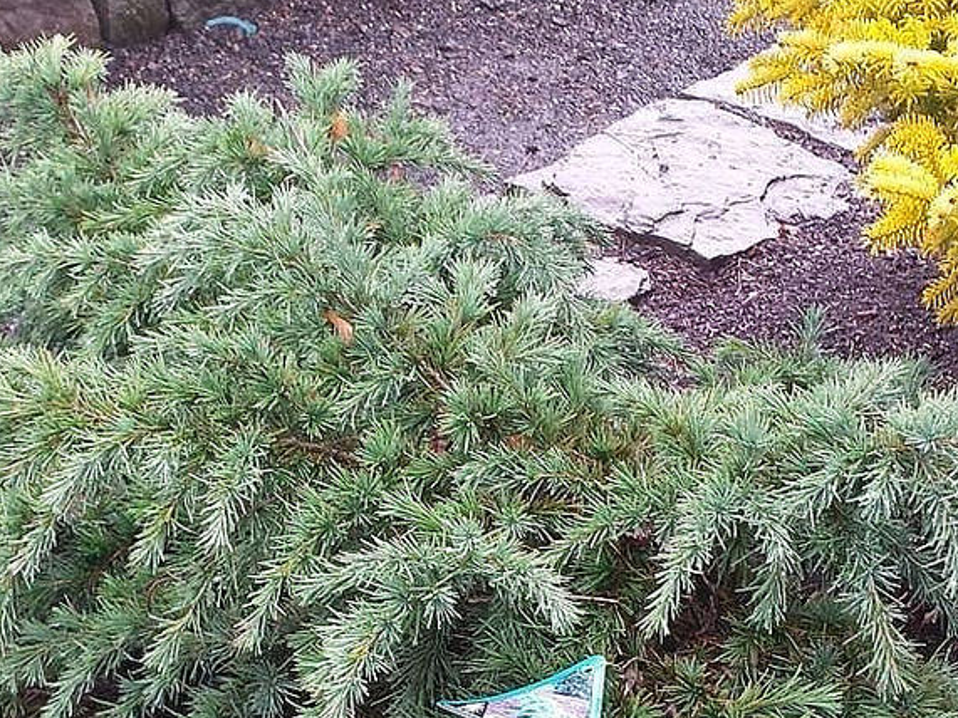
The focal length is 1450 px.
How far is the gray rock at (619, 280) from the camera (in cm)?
363.3
